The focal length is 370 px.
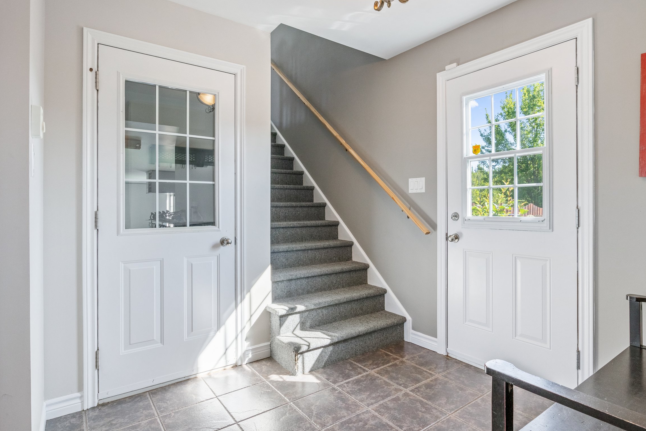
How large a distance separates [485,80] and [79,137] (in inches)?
97.3

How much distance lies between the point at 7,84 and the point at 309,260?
7.62ft

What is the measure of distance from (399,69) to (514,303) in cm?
198

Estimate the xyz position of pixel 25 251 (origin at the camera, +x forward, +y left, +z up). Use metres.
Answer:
(1.41, 1.11, -0.13)

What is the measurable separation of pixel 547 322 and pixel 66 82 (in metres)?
3.02

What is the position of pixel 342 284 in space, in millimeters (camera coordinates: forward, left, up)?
(3176, -171, -593)

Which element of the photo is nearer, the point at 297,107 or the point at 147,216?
the point at 147,216

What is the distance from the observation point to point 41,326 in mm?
1849

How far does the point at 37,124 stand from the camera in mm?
1470

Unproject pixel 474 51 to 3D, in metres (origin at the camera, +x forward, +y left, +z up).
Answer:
(2.46, -1.04, 1.12)

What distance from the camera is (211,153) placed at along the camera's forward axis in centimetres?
247

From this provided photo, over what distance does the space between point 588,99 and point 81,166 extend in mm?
2772

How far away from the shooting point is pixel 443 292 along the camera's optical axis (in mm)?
2700

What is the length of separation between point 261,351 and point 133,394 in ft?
2.71

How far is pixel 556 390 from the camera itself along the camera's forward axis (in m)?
0.86

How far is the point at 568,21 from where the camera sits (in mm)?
2007

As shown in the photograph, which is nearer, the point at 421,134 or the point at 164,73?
the point at 164,73

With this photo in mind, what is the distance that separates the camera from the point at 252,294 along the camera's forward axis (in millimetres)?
2623

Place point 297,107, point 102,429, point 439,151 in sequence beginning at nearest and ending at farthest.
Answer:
point 102,429
point 439,151
point 297,107

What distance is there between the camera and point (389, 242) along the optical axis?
3.15 metres

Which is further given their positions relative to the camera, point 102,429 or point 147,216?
point 147,216

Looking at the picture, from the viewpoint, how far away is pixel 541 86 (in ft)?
7.02

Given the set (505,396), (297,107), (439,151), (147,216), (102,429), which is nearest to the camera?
(505,396)
